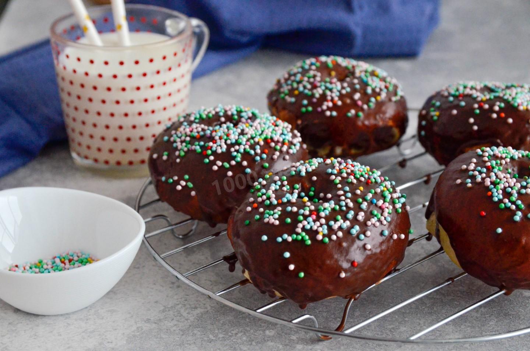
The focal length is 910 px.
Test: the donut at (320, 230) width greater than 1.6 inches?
Yes
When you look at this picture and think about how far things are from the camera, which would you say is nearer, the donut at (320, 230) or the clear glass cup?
The donut
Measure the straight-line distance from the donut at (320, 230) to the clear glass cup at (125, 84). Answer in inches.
About 6.9 inches
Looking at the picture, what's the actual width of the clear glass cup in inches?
About 4.2 inches
